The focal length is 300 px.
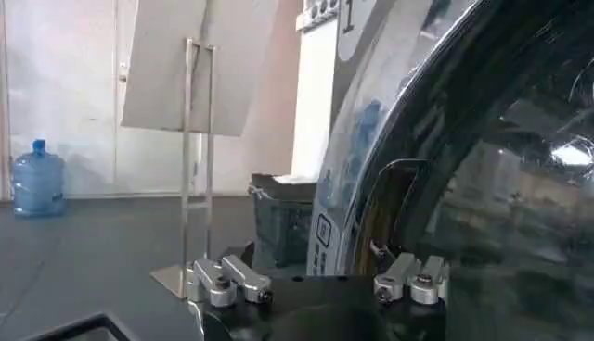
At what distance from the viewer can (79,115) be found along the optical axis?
8.167 feet

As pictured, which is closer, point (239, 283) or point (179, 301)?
point (239, 283)

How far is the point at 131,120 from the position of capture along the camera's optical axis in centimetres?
114.5

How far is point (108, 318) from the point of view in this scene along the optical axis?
675 mm

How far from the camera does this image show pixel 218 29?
1247 mm

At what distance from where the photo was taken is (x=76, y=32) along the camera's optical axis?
2.417m

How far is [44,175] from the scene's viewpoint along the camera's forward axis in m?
2.075

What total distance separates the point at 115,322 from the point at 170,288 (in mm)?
611

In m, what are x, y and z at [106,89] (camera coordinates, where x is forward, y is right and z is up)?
(2.556, -1.648, 0.730)

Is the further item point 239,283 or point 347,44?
point 347,44

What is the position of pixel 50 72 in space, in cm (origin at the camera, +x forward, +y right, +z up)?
(237.7, -198.0, 81.3)

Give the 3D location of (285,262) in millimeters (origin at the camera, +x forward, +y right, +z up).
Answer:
(1537, -71, -445)

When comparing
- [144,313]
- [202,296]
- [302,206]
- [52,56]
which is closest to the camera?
[202,296]

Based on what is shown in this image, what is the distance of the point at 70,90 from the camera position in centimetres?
244.3

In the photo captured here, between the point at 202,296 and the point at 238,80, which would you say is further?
the point at 238,80

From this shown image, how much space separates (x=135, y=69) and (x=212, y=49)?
32.1cm

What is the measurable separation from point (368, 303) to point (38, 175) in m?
2.643

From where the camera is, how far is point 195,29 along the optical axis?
1.180 metres

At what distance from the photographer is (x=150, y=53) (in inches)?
43.45

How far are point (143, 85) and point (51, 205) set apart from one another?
1.610 metres

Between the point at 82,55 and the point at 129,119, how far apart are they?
190.1 centimetres

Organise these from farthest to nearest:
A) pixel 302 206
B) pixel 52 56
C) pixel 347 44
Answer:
pixel 52 56
pixel 302 206
pixel 347 44

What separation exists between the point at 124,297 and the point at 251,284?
1.306 meters
